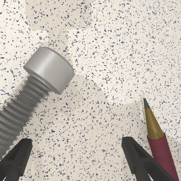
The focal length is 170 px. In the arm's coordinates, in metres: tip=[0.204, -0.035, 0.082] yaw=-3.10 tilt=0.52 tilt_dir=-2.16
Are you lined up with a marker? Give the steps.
Marker: pixel (159, 143)
Going straight down, the gripper lands at: (68, 134)
Error right in the image: about 0.079 m
Error up in the image: about -0.012 m
Image right, in the arm's axes = (cos(yaw), sin(yaw)) = (cos(-3.10), sin(-3.10)) = (-0.999, -0.042)
Image up, in the arm's axes = (-sin(yaw), cos(yaw)) = (0.042, -0.999)
Move = error right * image right + error up * image up = 0.079 * (-0.999, -0.042) + (-0.012) * (0.042, -0.999) = (-0.079, 0.009) m
Target = tip + move = (0.204, -0.035) + (-0.079, 0.009) = (0.125, -0.026) m
Distance to move = sqrt((-0.079)^2 + 0.009^2) = 0.080 m
Lined up (within 0.02 m)? 0.080 >= 0.02, so no
